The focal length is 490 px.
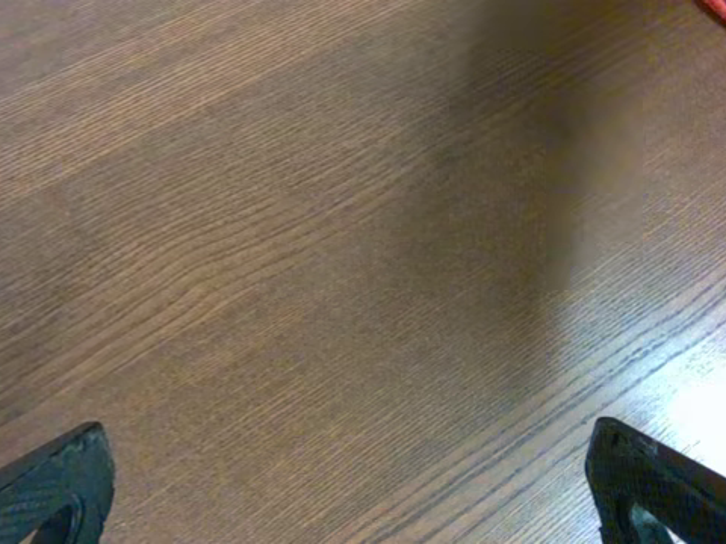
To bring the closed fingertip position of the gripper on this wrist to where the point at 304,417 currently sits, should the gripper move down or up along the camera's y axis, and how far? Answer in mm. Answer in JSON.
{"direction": "down", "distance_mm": 40}

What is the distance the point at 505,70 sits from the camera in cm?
31.5

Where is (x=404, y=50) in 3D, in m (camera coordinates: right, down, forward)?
(0.026, -0.139, 0.307)

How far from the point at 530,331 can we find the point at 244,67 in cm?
22.6

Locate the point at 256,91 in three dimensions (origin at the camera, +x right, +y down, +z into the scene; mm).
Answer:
(-63, -106, 287)

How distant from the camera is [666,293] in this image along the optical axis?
294 mm

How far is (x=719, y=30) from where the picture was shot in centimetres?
34.9

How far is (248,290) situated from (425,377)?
104 mm

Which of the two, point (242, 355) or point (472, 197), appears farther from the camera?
point (472, 197)

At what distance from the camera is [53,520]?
3.13 inches

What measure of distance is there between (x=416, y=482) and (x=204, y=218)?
17.8 cm

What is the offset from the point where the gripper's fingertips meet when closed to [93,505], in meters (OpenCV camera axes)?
(-0.046, 0.008, -0.008)

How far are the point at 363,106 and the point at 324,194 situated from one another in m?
0.062

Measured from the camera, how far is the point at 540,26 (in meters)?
0.328

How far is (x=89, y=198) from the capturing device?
258mm

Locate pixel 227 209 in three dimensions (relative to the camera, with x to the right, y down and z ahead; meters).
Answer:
(-0.074, -0.034, 0.268)

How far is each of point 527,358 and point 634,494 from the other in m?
0.196

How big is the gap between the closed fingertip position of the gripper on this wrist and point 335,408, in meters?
0.161

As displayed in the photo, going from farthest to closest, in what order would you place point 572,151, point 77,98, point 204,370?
1. point 572,151
2. point 77,98
3. point 204,370

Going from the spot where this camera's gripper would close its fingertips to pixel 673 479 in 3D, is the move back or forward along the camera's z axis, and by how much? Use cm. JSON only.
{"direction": "back", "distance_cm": 2.3}

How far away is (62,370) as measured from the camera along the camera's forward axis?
23.7 centimetres

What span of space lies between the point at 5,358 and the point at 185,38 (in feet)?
0.660

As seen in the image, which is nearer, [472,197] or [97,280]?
[97,280]

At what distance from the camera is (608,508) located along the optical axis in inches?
3.53

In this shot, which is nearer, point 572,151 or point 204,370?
point 204,370

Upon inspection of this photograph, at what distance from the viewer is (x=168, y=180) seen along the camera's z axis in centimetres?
26.7

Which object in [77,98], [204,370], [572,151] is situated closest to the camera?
[204,370]
